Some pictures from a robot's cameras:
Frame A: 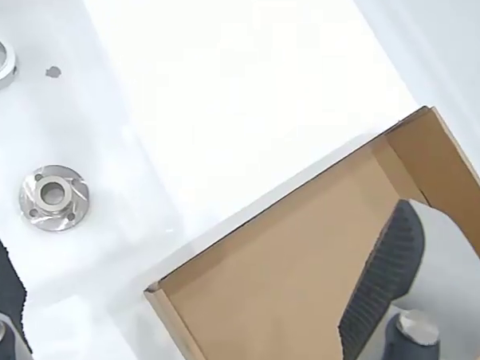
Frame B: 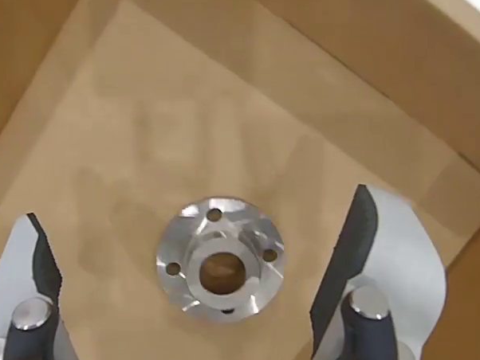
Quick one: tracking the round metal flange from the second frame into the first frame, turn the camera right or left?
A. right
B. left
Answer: B. left
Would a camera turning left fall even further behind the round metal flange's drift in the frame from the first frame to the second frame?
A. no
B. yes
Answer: B. yes
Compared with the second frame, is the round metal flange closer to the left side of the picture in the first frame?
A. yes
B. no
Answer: A. yes
